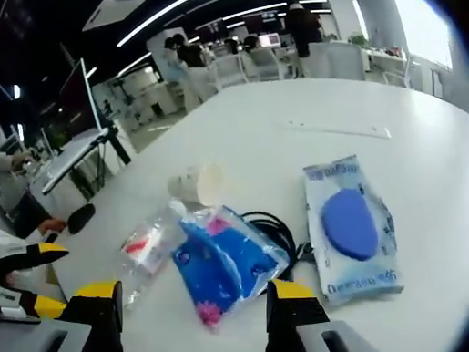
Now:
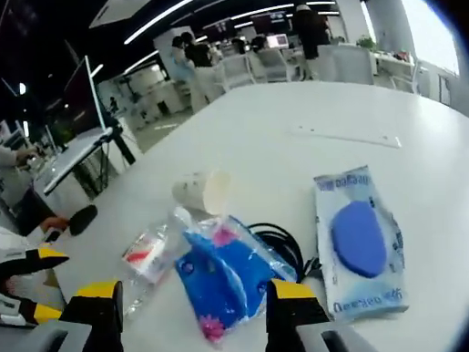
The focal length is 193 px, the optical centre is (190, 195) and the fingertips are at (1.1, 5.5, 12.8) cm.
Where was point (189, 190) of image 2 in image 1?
[183, 183]
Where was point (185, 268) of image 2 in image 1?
[182, 258]
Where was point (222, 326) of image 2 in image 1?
[219, 310]
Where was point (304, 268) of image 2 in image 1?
[296, 252]
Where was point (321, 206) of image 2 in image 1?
[310, 194]
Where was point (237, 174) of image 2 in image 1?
[229, 168]
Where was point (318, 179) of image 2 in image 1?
[307, 169]
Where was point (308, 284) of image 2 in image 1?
[301, 269]
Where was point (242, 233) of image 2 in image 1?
[235, 222]
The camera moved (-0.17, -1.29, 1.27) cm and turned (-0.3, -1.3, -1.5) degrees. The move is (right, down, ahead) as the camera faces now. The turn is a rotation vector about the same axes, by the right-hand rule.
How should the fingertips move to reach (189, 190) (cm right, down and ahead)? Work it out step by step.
Same point in image 1: (183, 183)
Lens distortion: small
With the camera's turn undone = (183, 183) rotated by (0.3, 1.3, 1.5) degrees = (188, 182)
Parallax in y = 182 − 190 = -8 px, too small to triangulate
Depth by eye ≈ 29.2 cm
Right of the camera ≈ -0.3 cm
Down from the camera ≈ -0.7 cm
From the fingertips = (right, down, depth) − fingertips = (-0.3, -0.7, 29.2) − (1.1, 5.5, 12.8) = (-1.4, -6.2, 16.4) cm
Would closing now pinch that exact spot? no
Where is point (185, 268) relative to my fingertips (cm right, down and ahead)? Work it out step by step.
Same point in image 1: (182, 258)
Lens distortion: too large to triangulate
Depth by eye ≈ 24.4 cm
Right of the camera ≈ -0.8 cm
Down from the camera ≈ 9.8 cm
From the fingertips = (right, down, depth) − fingertips = (-0.8, 9.8, 24.4) − (1.1, 5.5, 12.8) = (-1.9, 4.3, 11.6) cm
Would closing now pinch that exact spot? no
